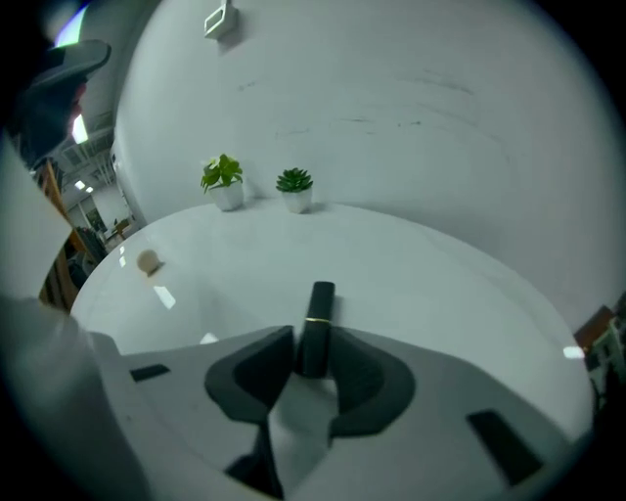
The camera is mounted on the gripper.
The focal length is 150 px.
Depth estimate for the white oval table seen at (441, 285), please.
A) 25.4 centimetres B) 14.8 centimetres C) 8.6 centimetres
B
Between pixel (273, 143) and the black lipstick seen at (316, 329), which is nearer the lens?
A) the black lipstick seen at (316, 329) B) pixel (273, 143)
A
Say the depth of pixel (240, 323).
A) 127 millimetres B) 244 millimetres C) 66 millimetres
A
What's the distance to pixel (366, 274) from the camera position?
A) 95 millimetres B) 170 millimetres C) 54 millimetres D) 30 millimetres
B
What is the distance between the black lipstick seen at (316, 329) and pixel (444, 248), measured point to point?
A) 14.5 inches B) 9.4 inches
B
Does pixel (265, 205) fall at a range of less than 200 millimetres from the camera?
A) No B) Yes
A
